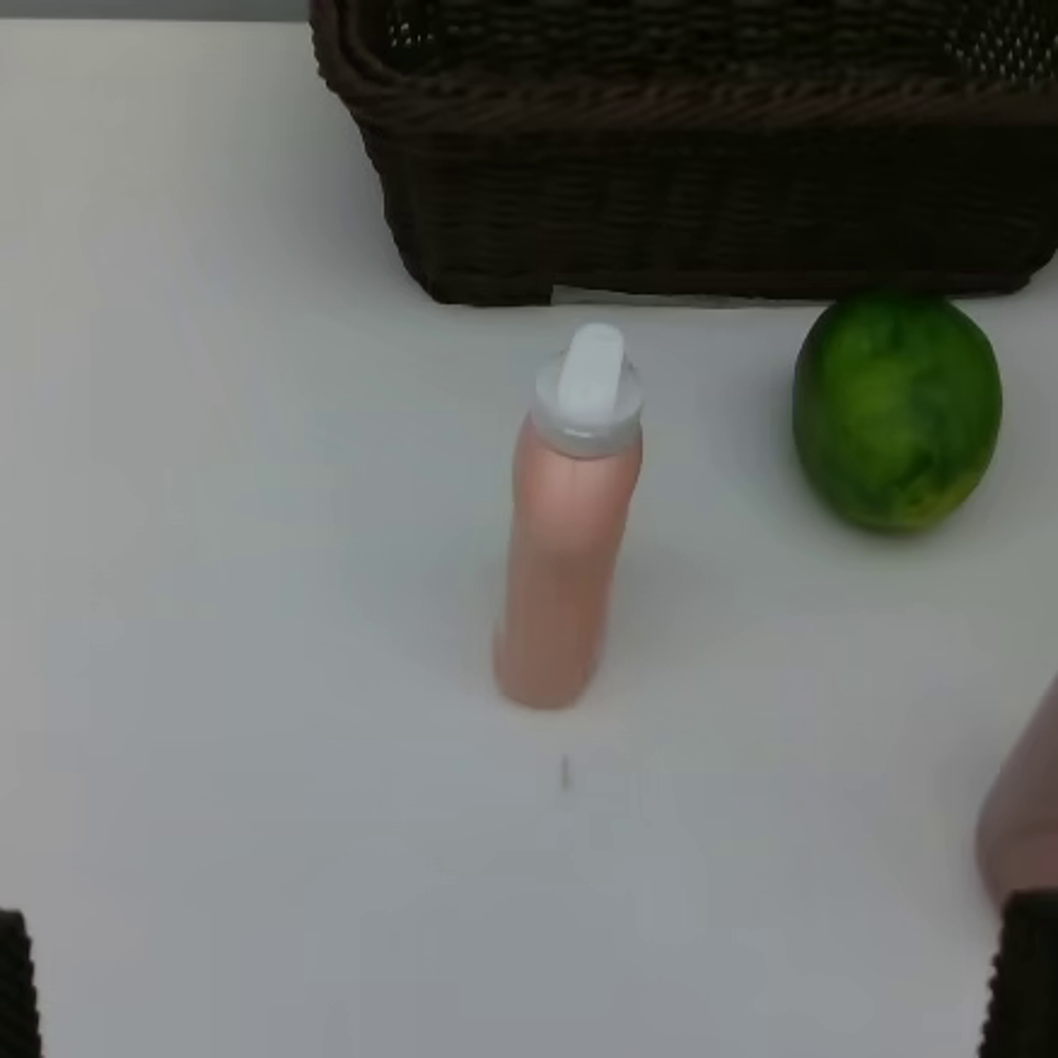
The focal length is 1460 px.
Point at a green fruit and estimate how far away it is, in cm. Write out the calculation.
Location: (897, 392)
Endpoints: (897, 295), (897, 530)
Apparent size = 530 - 295 = 235 px
Actual size ≈ 7.3 cm
Depth = focal length · actual size / apparent size = 1460 · 7.3 / 235 = 45.4 cm
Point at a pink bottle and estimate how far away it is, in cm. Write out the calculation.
Location: (580, 440)
Endpoints: (515, 505), (624, 526)
Apparent size = √((624 - 515)² + (526 - 505)²) = 111 px
Actual size ≈ 2.9 cm
Depth = focal length · actual size / apparent size = 1460 · 2.9 / 111 = 38.1 cm
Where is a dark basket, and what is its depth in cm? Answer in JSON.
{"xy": [638, 146], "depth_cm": 47.0}
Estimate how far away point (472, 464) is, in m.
0.49
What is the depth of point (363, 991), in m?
0.38
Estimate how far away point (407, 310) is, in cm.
53.0
